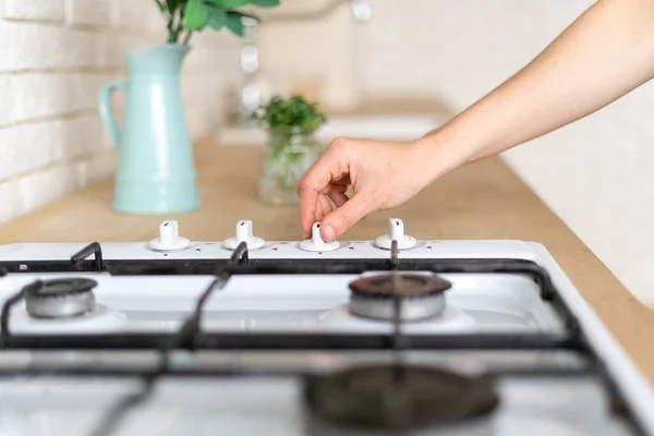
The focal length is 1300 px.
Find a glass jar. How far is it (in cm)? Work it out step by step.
Position in the image: (286, 162)
Edge pixels: (270, 203), (299, 129)
Apparent size = sqrt((299 - 270)^2 + (203 - 129)^2) = 79 px
Physical size ≈ 9.9 cm
Depth = focal length * physical size / apparent size = 1300 * 9.9 / 79 = 162.9 cm
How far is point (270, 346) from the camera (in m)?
0.97
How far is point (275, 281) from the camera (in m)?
1.17
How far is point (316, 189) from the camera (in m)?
1.34
